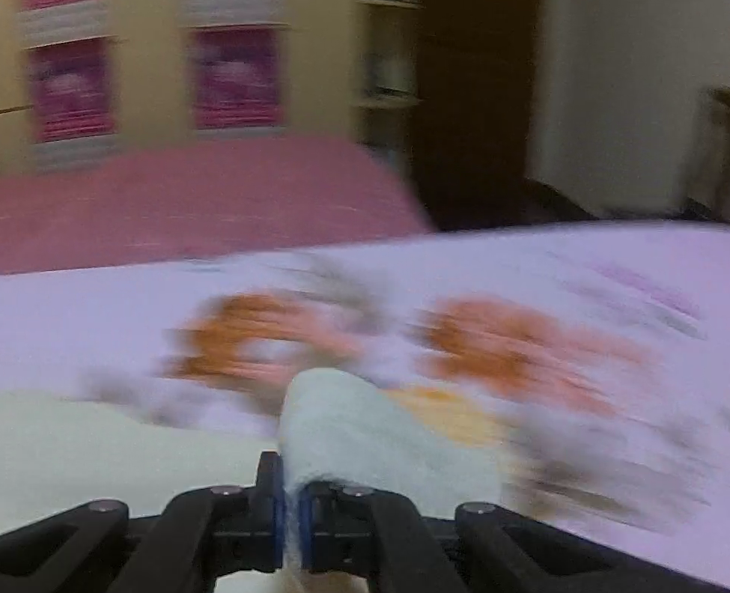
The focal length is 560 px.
Is distance camera to the spot at (347,92) smaller than 4 m? (yes/no)
Yes.
Is the spot at (238,272) less than 0.32 m out from the lens? (yes/no)
No.
I wonder if the spot at (12,74) is further away from the camera than the spot at (604,91). (yes/no)
No.
